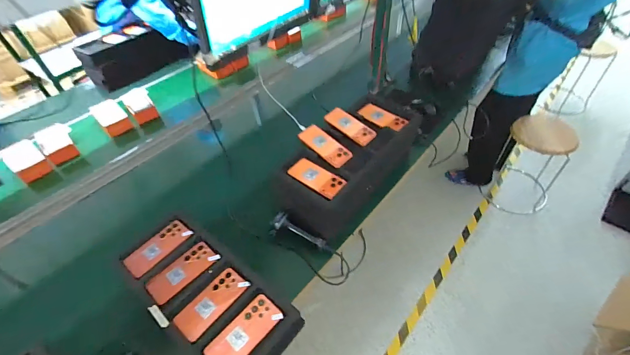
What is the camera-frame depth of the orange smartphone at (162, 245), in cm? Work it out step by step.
Opposite edges: (128, 271), (186, 225)
Actual size parallel to the image plane ≈ 20.4 cm
Apparent size = √((186 − 128)² + (271 − 225)²) = 74 px
Focal length ≈ 310 px
Distance = focal length × actual size ÷ apparent size = 310 × 20.4 ÷ 74 = 85.5 cm
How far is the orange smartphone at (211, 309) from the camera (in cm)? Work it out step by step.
Opposite edges: (181, 333), (240, 275)
Actual size parallel to the image plane ≈ 19.9 cm
Apparent size = √((240 − 181)² + (333 − 275)²) = 83 px
Distance = focal length × actual size ÷ apparent size = 310 × 19.9 ÷ 83 = 74.3 cm
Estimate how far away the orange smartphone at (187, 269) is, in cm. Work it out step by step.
Opposite edges: (151, 297), (211, 248)
Actual size parallel to the image plane ≈ 19.9 cm
Apparent size = √((211 − 151)² + (297 − 248)²) = 77 px
Distance = focal length × actual size ÷ apparent size = 310 × 19.9 ÷ 77 = 80.1 cm
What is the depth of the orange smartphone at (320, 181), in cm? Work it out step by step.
Opposite edges: (294, 163), (339, 191)
Actual size parallel to the image plane ≈ 15.0 cm
Apparent size = √((339 − 294)² + (191 − 163)²) = 53 px
Distance = focal length × actual size ÷ apparent size = 310 × 15.0 ÷ 53 = 87.7 cm
